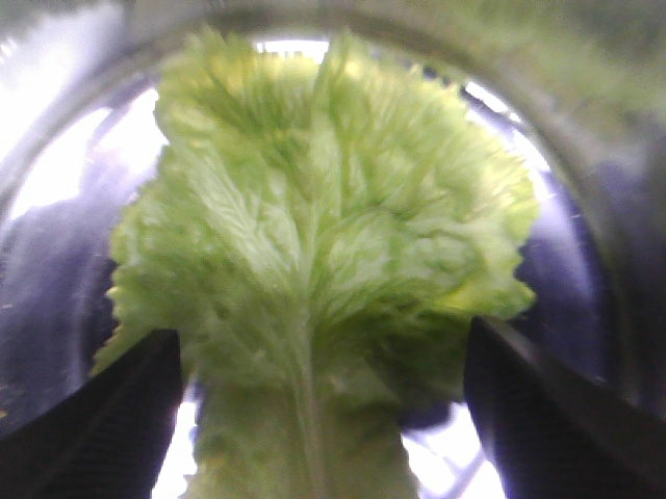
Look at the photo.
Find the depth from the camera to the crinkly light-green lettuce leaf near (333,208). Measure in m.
0.118m
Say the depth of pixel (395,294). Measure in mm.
123mm
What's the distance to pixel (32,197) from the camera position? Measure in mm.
151mm
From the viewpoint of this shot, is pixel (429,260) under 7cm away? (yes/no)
No
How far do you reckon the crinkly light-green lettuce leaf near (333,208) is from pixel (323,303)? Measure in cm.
2.2cm
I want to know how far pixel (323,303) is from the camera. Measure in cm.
11.9cm
